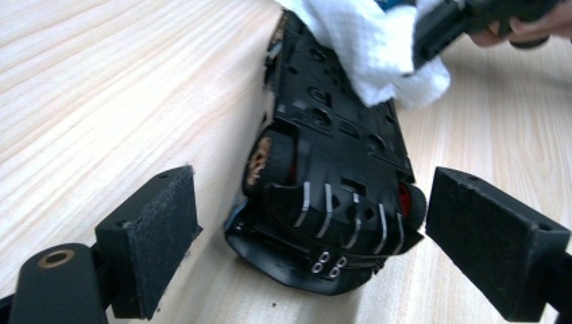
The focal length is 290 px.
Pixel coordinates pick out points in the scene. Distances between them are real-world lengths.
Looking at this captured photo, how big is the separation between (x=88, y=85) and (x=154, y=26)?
60 mm

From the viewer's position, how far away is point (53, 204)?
11.0 cm

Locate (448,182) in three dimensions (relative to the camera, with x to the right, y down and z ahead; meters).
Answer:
(0.048, 0.006, 0.087)

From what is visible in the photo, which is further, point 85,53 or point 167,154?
point 85,53

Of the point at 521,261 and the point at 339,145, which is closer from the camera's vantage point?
the point at 521,261

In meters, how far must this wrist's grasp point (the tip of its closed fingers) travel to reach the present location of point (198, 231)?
0.048

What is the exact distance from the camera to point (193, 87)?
0.159 metres

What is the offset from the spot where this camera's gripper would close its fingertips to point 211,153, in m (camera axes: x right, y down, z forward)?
(-0.045, -0.012, 0.025)

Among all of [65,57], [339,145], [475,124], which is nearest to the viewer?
[339,145]

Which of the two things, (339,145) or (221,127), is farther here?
(221,127)

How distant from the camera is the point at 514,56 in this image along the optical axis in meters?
0.274

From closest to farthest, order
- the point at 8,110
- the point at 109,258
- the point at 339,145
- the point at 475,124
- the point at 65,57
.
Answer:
the point at 109,258, the point at 339,145, the point at 8,110, the point at 65,57, the point at 475,124

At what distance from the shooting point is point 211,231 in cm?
11.9

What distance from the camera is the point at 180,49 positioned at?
17.3 centimetres

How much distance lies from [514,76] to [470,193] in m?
0.243

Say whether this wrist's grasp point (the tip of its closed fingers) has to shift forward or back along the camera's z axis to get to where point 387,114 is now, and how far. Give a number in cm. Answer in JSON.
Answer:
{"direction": "forward", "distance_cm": 2.5}

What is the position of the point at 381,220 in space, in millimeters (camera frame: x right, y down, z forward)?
(32, 19, 97)

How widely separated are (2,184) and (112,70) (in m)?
0.072

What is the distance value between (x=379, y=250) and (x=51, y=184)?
0.126 meters

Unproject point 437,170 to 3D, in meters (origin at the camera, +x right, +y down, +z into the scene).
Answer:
(0.048, 0.003, 0.092)

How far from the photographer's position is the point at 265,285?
112 mm

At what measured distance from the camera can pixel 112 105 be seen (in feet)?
0.460

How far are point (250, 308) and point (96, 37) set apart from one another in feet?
0.539

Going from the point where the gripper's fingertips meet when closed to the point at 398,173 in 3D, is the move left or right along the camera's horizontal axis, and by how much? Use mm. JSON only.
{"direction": "right", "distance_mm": 29}

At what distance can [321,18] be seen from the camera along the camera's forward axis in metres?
0.138

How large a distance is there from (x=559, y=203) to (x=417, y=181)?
0.096 metres

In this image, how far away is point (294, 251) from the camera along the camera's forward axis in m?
0.089
